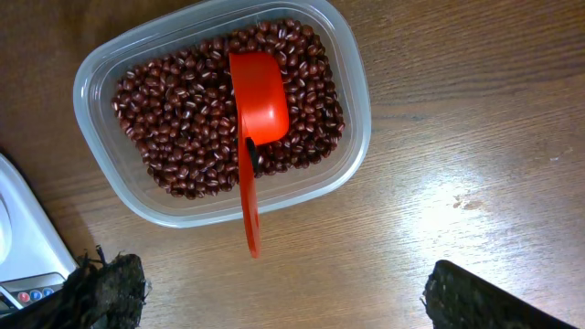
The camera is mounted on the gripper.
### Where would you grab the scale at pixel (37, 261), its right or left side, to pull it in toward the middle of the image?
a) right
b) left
a) right

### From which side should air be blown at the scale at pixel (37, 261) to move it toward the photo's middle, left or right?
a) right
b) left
b) left

